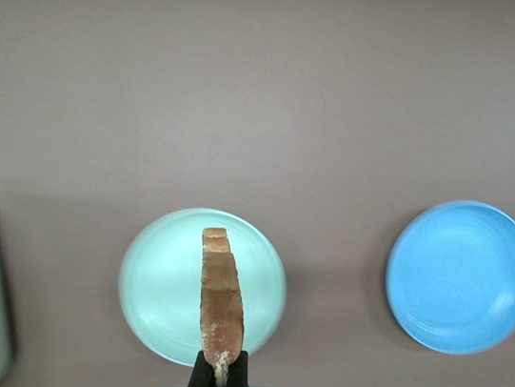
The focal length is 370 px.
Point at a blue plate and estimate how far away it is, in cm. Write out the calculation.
Location: (463, 274)
Edges: (462, 201), (462, 354)
Apparent span = 354 - 201 = 153 px
Physical span: about 20.2 cm
Depth = focal length * physical span / apparent span = 370 * 20.2 / 153 = 48.8 cm
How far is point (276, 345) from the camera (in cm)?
49.2
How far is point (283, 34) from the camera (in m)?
0.455
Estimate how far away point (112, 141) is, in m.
0.459
